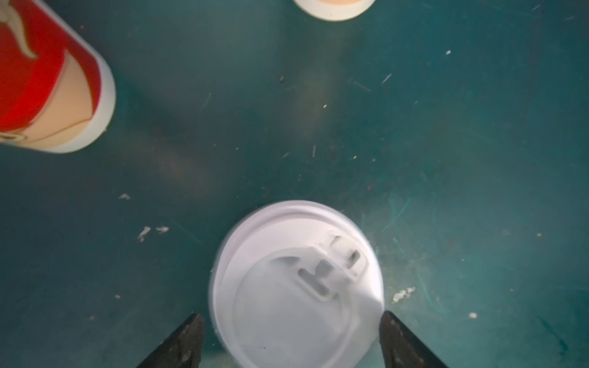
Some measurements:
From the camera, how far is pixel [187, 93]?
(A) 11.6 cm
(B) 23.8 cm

A

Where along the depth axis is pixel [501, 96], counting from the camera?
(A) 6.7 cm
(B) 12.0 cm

B

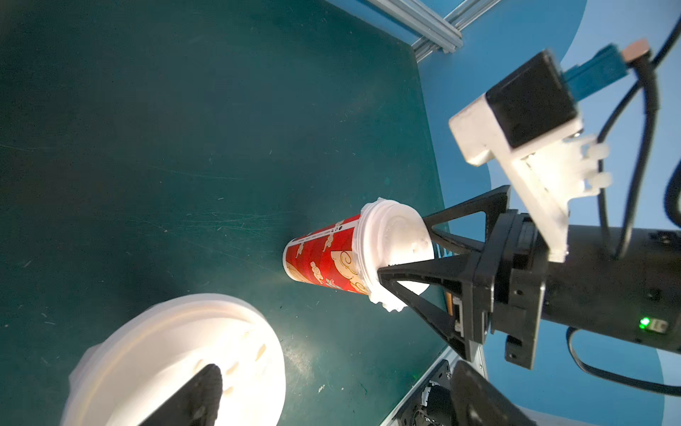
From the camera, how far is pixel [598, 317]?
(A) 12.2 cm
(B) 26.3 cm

A

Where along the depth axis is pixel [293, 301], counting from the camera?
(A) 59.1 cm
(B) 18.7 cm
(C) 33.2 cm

C

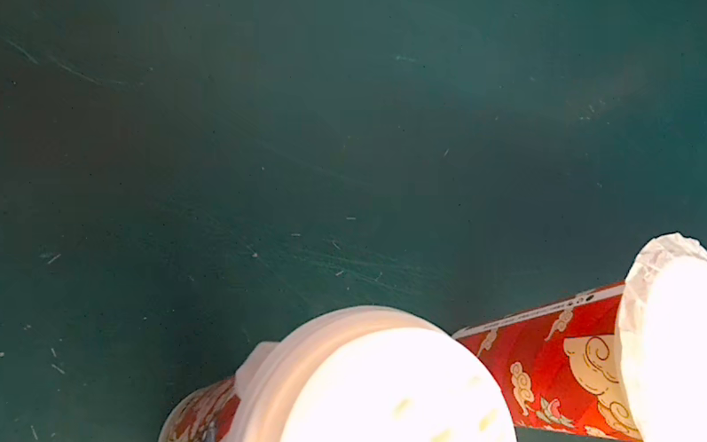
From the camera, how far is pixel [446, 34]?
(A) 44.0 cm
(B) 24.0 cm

A

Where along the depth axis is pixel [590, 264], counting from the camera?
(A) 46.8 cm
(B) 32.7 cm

A

